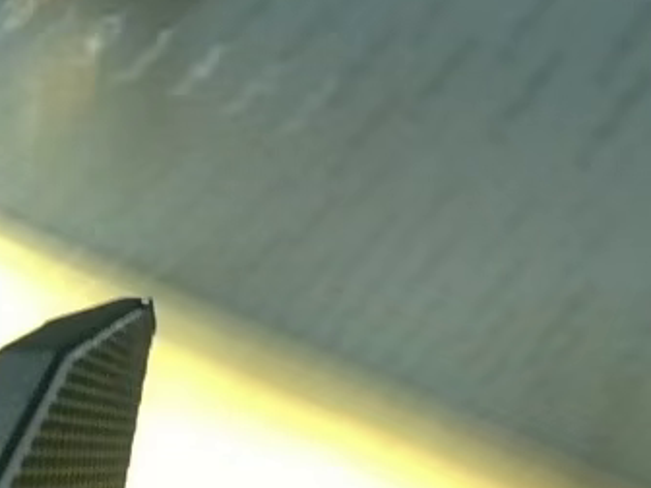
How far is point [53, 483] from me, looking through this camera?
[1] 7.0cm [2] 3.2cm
1
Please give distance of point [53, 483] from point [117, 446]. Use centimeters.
2.0cm
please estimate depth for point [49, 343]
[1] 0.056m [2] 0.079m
2
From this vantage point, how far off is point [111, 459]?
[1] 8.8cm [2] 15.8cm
1
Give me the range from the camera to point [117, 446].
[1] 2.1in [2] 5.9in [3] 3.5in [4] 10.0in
3
